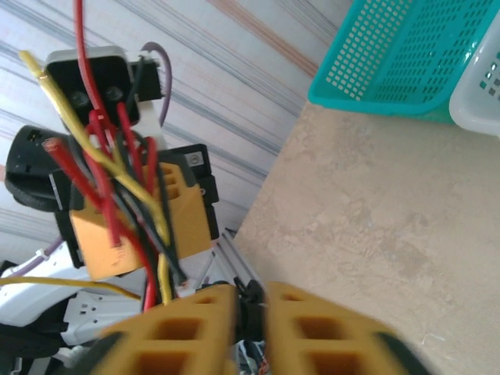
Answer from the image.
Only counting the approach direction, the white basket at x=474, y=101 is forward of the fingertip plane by 24.2 centimeters.
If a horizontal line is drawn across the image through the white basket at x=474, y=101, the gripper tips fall below it.
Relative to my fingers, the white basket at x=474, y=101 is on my right.
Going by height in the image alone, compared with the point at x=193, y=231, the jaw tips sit lower.
